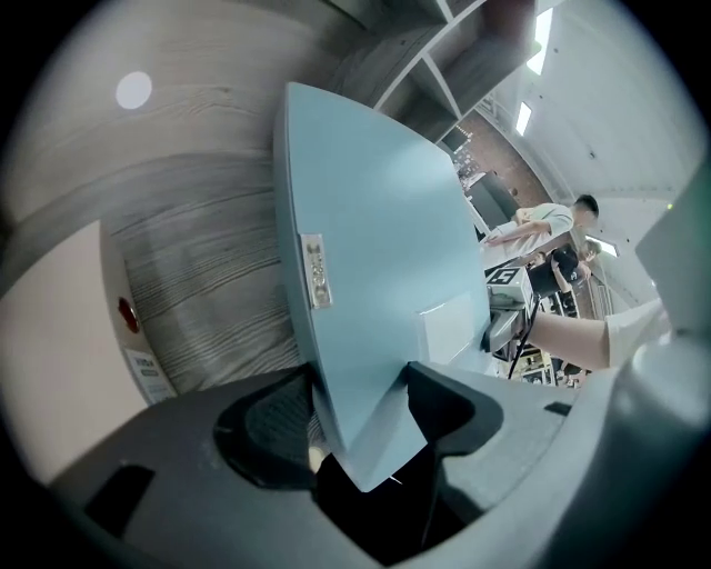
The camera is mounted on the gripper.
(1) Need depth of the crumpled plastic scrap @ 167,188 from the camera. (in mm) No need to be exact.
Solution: crumpled plastic scrap not found
(2) Locate any box with one point.
Solution: 378,257
